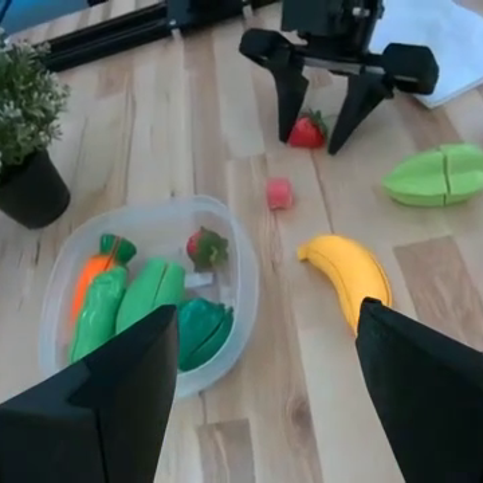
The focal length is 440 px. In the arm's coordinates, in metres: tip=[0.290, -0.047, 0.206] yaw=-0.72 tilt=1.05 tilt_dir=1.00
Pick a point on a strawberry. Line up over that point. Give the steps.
Strawberry: pixel (307, 130)
Spot straight below the gripper: below the picture
Gap right in the picture ≈ 0.030 m
Gap up in the picture ≈ 0.300 m
Picture right, in the arm's axes = (cos(yaw), sin(yaw)) = (cos(-0.72), sin(-0.72)) = (0.752, -0.659)
Picture up, in the arm's axes = (-sin(yaw), cos(yaw)) = (0.659, 0.752)
Move = gap right * picture right + gap up * picture up = 0.030 * (0.752, -0.659) + 0.300 * (0.659, 0.752) = (0.220, 0.206) m
Target = tip + move = (0.290, -0.047) + (0.220, 0.206) = (0.510, 0.159) m
Length of the move = sqrt(0.220^2 + 0.206^2) = 0.301 m
Lined up before the move (within 0.02 m)? 0.301 >= 0.02, so no
